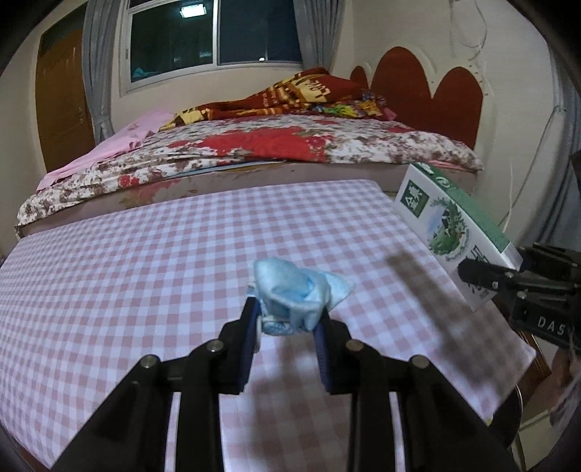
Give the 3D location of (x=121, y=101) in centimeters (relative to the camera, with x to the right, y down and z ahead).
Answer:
(-141.4, -127.0, 121.9)

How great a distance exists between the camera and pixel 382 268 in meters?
0.278

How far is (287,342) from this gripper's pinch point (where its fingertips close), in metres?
0.094

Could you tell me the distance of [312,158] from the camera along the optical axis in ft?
1.725

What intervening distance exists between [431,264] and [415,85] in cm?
127.4

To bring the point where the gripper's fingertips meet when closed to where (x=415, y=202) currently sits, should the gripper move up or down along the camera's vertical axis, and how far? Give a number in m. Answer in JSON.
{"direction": "up", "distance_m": 0.076}

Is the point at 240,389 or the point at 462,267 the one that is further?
the point at 462,267

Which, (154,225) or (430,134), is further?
(430,134)

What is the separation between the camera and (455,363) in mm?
158

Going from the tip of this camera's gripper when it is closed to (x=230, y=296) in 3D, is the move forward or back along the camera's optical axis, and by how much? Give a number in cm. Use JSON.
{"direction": "forward", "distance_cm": 12.0}

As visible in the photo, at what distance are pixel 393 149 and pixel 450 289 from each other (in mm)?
497

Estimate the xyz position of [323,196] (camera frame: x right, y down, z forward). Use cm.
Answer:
(8.0, -10.3, 43.7)

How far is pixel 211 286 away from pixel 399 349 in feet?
0.744

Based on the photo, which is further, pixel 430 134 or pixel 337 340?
pixel 430 134

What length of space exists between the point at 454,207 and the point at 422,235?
0.155ft

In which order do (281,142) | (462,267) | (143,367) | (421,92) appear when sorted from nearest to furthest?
(143,367) → (462,267) → (281,142) → (421,92)

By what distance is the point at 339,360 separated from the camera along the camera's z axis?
0.232ft

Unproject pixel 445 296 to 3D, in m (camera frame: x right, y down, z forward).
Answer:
(0.211, 0.063, 0.229)

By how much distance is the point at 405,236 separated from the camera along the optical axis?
33.2 cm

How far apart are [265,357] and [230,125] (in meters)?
0.867

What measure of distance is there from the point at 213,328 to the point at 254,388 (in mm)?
78

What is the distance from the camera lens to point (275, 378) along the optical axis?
0.175m

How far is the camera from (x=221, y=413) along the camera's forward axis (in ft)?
0.477

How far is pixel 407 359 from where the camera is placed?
175 millimetres

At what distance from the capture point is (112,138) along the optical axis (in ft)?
3.135

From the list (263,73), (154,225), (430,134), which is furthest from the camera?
(263,73)

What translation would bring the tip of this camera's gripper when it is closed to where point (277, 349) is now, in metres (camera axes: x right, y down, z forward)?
(-0.005, 0.063, 0.068)
